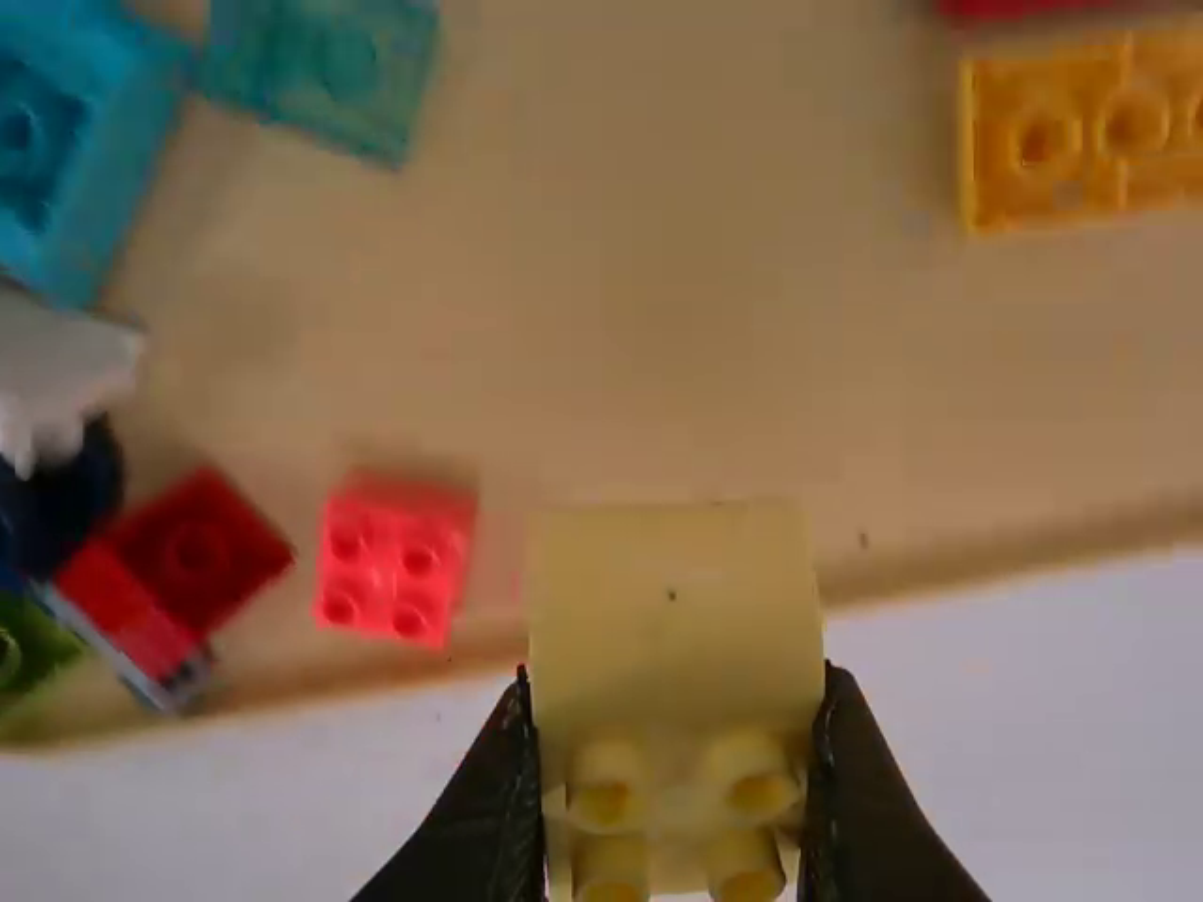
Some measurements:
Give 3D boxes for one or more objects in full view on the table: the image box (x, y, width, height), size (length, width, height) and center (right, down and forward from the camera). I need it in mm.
- orange toy brick: [316, 477, 160, 171], [33, 33, 21], [-48, 25, 177] mm
- red toy brick: [98, 468, 195, 169], [34, 26, 16], [-99, 24, 183] mm

